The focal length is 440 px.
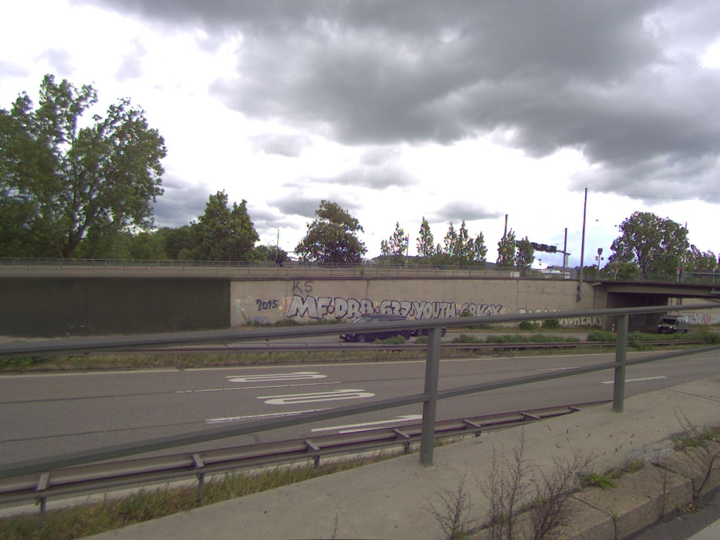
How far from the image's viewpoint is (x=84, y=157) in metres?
36.5

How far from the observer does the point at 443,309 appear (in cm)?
4642

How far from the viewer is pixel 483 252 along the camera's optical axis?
6531 centimetres

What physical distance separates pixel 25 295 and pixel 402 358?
923 inches

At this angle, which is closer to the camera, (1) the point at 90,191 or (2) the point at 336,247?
(1) the point at 90,191

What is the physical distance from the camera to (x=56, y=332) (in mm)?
23825

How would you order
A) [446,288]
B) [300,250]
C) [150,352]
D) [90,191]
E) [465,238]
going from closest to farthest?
[150,352], [90,191], [446,288], [300,250], [465,238]

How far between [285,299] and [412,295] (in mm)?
13724

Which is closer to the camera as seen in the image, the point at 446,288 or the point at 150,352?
the point at 150,352

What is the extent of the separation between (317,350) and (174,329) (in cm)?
1014

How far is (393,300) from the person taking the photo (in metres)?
42.7

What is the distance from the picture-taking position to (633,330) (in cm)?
3889

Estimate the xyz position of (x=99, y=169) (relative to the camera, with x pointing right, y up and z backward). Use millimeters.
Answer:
(-26092, 9654, -43306)

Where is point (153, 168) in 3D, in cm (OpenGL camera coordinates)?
(-2115, 999, -4451)

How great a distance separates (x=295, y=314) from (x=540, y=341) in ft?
61.4

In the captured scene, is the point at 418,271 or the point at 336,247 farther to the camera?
the point at 418,271

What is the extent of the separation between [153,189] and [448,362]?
1291 inches

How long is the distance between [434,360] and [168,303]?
64.1ft

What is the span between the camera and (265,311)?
35.3 m

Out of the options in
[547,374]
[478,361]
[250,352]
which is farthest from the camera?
[478,361]

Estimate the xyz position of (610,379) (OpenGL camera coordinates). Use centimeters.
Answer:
(1151, -484, -2086)

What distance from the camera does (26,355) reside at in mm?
14831

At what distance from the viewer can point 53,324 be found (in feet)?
85.1
